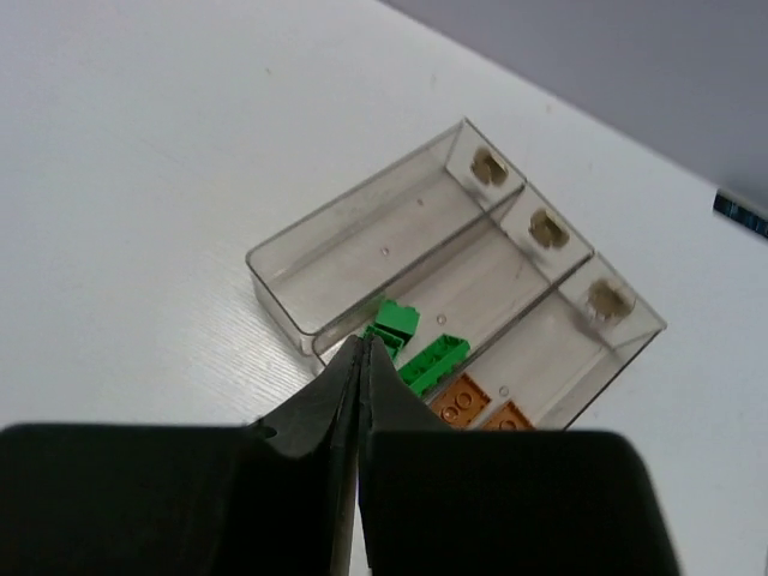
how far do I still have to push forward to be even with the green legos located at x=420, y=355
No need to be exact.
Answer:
12 centimetres
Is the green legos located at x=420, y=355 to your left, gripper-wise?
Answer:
No
